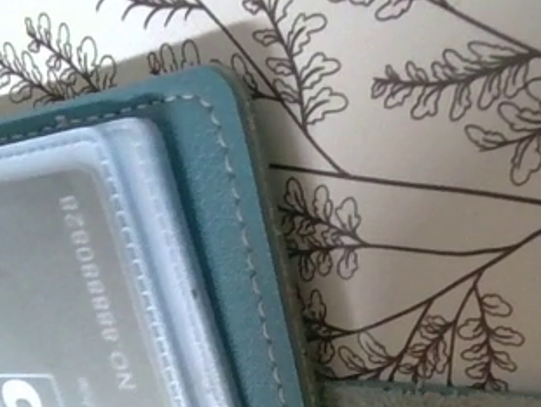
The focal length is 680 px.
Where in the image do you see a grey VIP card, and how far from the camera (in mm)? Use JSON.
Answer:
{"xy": [58, 381], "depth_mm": 99}

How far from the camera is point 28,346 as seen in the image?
100 mm

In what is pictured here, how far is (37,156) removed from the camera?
3.57 inches

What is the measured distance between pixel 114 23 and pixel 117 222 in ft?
0.087

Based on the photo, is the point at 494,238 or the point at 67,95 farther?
the point at 67,95

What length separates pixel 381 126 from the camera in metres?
0.077

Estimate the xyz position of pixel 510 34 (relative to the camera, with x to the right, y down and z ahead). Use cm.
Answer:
(2.4, -1.7, 6.7)

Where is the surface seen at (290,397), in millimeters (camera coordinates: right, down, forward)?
(2, 24, 82)

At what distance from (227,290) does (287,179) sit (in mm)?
15

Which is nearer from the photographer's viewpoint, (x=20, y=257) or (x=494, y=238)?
(x=494, y=238)

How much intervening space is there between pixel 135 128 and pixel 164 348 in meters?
0.028

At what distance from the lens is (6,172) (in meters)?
0.094

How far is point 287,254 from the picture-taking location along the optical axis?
3.41 inches

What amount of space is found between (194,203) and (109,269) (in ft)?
0.051

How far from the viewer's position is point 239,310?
0.083 m

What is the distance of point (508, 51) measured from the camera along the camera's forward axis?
2.65 inches

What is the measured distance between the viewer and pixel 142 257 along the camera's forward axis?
86mm

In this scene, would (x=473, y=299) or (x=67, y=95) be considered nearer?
(x=473, y=299)
